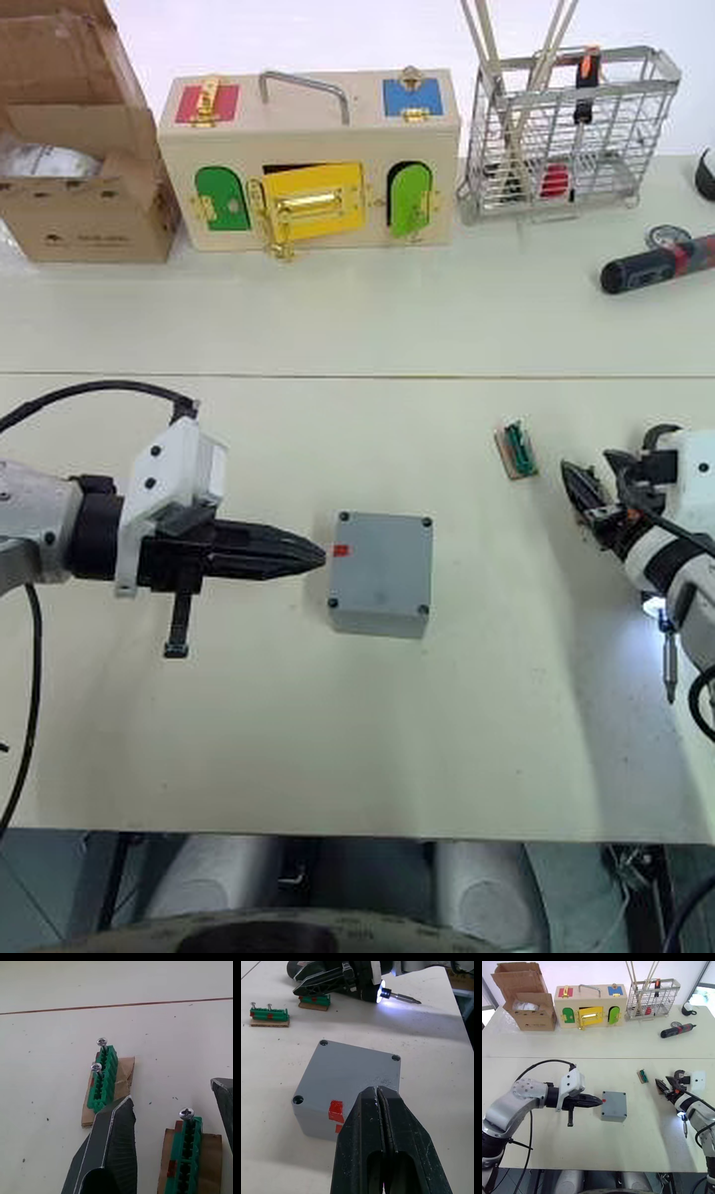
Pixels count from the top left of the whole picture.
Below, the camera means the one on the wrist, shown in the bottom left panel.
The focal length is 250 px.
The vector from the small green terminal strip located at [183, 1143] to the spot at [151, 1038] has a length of 86mm.
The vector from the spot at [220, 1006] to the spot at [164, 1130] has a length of 105mm.
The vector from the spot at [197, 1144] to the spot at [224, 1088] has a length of 31mm.
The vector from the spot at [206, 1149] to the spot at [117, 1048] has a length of 97mm.
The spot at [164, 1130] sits 127mm from the camera.
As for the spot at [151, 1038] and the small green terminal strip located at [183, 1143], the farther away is the spot at [151, 1038].
